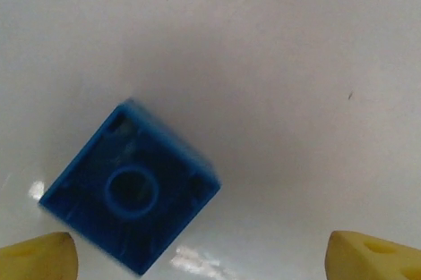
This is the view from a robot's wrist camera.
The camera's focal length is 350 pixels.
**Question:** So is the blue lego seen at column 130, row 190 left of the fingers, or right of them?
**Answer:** left

